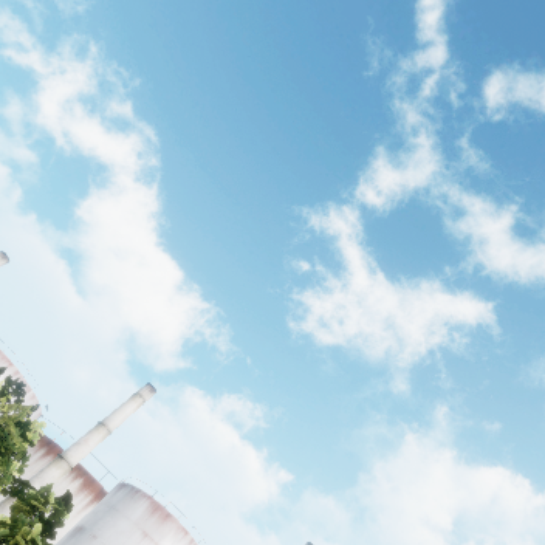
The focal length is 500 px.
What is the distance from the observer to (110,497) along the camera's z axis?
50670 mm

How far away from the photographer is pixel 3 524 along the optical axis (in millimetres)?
25193

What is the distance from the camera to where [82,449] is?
49.3 metres

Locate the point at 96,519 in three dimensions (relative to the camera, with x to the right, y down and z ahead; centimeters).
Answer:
(-1693, 2430, 4820)

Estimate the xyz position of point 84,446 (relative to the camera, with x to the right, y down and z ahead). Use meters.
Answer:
(-18.41, 17.51, 49.49)

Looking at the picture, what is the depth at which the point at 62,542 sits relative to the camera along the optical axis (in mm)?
47396

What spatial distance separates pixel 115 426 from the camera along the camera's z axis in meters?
52.0

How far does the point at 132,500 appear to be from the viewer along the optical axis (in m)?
49.1

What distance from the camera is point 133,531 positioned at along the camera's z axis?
153 feet

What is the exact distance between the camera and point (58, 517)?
1044 inches

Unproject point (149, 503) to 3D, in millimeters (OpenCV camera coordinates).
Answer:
(-11995, 23144, 48682)

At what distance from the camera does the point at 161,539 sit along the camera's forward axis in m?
46.8
